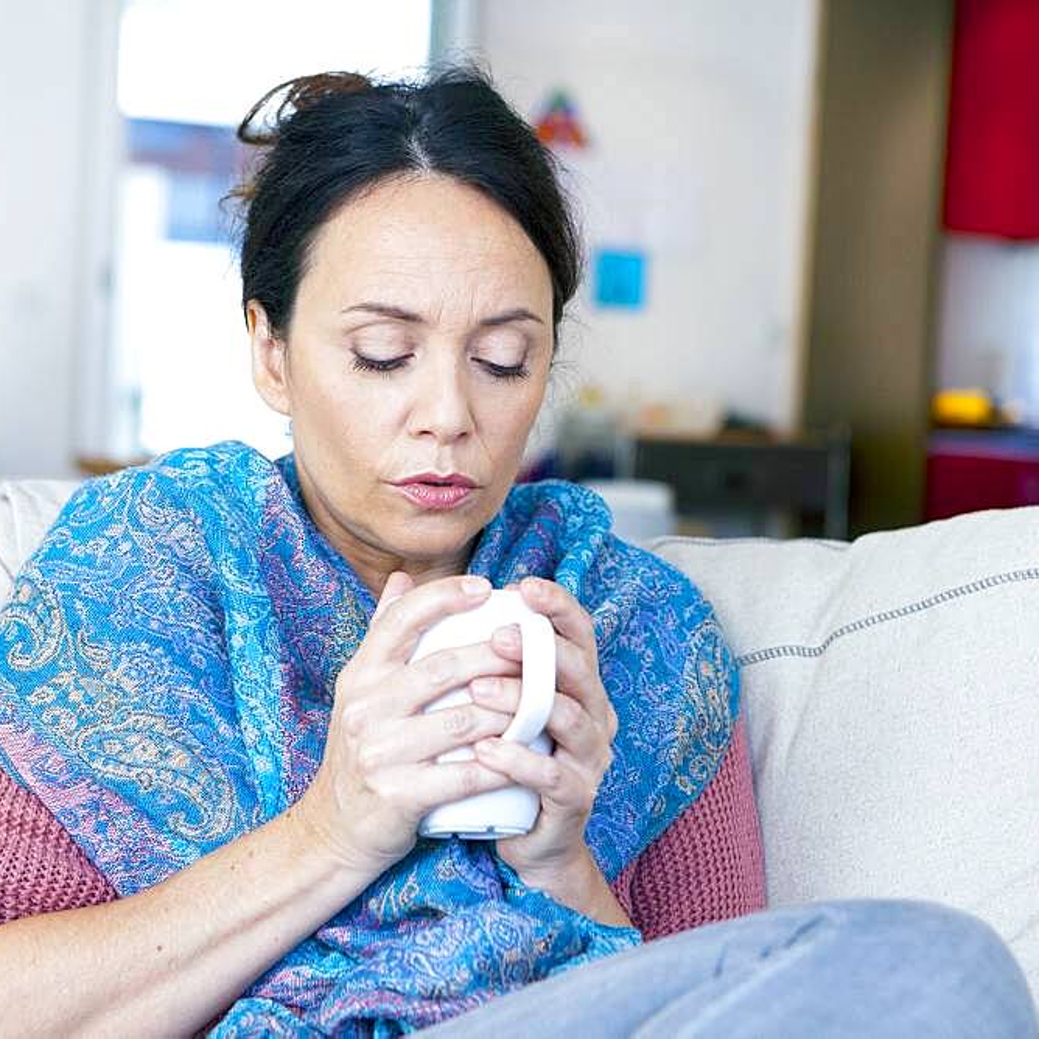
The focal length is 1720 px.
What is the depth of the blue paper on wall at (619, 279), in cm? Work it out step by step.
Endpoints: (619, 247), (619, 310)
Physical span ≈ 21.3 cm
Span in the image = 310 - 247 = 63 px
Distance = focal length · physical span / span in the image = 1720 · 21.3 / 63 = 581.5 cm
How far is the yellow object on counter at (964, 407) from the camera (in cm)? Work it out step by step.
Endpoints: (931, 408), (996, 408)
Physical span ≈ 20.3 cm
Span in the image = 996 - 931 = 65 px
Distance = focal length · physical span / span in the image = 1720 · 20.3 / 65 = 537.2 cm
